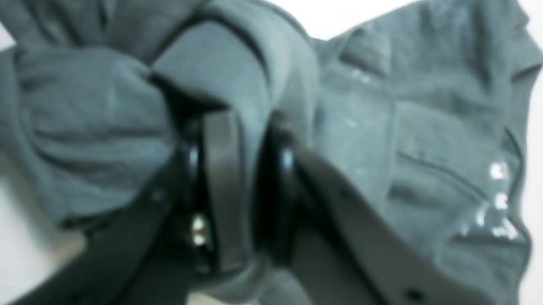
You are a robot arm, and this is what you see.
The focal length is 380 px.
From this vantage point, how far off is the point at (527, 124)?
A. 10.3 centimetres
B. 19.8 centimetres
B

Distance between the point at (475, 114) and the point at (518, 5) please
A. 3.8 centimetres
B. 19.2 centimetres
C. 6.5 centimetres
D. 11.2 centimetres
C

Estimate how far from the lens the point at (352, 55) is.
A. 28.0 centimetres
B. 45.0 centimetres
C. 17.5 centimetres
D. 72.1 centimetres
C

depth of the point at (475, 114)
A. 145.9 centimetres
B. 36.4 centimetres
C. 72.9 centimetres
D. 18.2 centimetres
D

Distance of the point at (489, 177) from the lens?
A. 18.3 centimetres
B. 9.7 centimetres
A

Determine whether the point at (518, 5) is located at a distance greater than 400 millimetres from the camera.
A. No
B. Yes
A

